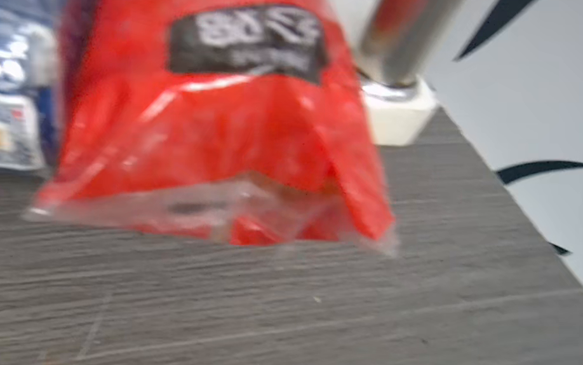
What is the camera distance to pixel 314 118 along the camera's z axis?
3.59 inches

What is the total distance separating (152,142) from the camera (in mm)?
81

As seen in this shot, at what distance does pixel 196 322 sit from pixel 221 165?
0.089 metres

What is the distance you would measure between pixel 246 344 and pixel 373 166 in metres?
0.091

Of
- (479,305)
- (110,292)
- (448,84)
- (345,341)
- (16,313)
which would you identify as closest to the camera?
(16,313)

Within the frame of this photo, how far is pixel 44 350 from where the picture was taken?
0.128 m

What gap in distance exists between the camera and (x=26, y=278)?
0.142m

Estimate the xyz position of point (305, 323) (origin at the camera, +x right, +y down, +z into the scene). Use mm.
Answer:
(5, 54, 177)

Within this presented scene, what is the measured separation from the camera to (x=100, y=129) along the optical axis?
8.4cm

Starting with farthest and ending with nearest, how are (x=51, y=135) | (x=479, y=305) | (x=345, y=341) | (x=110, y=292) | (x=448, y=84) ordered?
(x=448, y=84) → (x=479, y=305) → (x=345, y=341) → (x=110, y=292) → (x=51, y=135)

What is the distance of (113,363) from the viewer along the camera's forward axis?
0.135 m

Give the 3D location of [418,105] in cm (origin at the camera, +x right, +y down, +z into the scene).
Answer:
(4.2, -2.5, 17.9)

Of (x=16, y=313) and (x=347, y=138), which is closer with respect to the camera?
(x=347, y=138)

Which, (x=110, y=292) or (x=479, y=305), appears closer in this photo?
(x=110, y=292)

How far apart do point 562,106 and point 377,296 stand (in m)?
0.209

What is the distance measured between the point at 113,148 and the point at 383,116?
0.115 m

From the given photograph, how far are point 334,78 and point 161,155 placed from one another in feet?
0.136

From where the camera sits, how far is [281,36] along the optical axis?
93 mm

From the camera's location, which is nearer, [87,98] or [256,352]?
[87,98]

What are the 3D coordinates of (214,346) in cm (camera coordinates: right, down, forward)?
(-2.9, 5.8, 15.5)

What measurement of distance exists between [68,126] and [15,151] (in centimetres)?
1.3

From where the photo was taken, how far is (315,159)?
0.094 m

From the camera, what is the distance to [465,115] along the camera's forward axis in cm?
40.3
